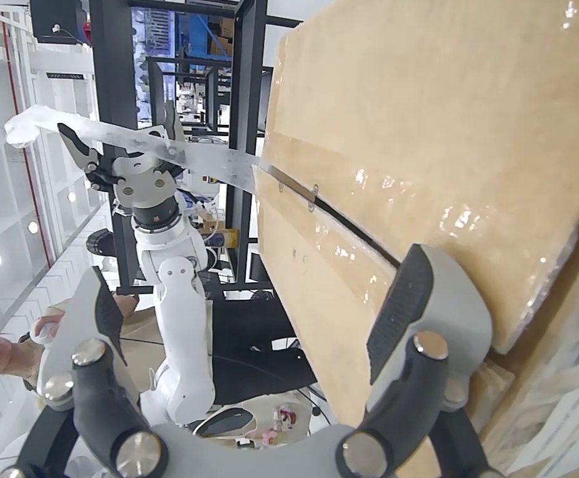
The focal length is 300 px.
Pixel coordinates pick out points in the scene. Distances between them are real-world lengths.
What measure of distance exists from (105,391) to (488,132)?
4.67 inches

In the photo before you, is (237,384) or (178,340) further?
(237,384)

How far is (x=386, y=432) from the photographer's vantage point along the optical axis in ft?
0.206

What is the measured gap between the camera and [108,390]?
0.214 feet

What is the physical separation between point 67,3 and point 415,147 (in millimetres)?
4451

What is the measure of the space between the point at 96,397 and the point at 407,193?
0.380 ft

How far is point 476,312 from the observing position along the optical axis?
8.3cm

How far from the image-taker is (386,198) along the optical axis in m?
0.130

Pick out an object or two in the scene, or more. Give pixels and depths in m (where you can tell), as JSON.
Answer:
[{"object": "box", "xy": [438, 93], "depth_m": 0.102}, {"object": "tape", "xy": [137, 139]}]

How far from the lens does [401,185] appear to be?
122 mm

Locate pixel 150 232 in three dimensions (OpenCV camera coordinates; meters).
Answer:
(-0.192, -0.004, 0.403)

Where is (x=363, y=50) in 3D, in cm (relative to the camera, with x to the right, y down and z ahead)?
(3.5, -8.9, 14.4)

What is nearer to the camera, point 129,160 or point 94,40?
point 129,160

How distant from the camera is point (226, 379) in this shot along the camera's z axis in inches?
36.48

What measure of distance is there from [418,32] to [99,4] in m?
0.730

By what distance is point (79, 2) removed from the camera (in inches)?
116.83

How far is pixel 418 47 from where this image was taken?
4.34 inches

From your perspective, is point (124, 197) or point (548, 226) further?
point (124, 197)
